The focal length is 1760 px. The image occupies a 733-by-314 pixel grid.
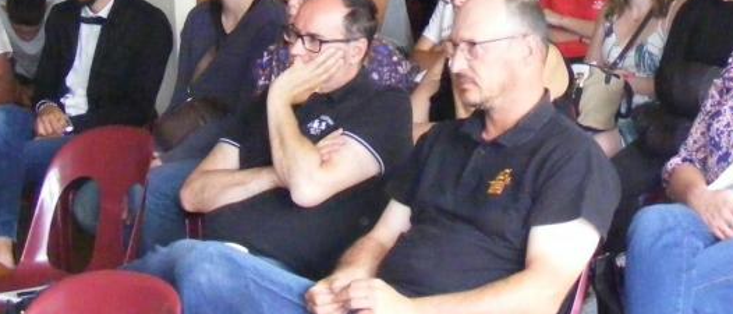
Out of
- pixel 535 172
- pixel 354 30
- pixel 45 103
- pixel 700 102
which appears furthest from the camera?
pixel 45 103

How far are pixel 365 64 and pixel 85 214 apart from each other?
1755mm

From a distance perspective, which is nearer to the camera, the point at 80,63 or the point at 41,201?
the point at 41,201

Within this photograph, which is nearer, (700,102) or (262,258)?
(262,258)

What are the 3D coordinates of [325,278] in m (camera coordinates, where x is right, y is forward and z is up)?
(-0.08, 3.41, -0.23)

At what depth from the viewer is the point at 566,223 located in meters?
3.07

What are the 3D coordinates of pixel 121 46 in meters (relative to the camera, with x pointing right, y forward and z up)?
(-0.75, 5.56, 0.34)

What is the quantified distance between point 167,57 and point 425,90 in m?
0.91

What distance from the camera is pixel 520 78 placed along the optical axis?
3268 mm

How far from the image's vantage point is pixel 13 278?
14.5 feet

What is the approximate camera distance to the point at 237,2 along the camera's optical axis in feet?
17.0

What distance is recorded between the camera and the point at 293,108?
3.92 meters

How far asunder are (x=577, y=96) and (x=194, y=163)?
1142 millimetres

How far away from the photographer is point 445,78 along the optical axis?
530 cm

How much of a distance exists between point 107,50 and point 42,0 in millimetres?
1280

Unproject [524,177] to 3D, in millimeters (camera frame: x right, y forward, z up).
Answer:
(284, 3158, -38)

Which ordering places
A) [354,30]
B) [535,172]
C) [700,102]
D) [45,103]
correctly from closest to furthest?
[535,172], [354,30], [700,102], [45,103]

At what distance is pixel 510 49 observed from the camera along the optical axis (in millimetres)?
3264

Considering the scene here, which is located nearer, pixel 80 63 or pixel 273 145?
pixel 273 145

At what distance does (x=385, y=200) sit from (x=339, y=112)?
0.73 feet

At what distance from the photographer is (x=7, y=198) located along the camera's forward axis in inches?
213

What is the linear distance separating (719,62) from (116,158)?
1595mm

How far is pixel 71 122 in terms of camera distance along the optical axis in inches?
222
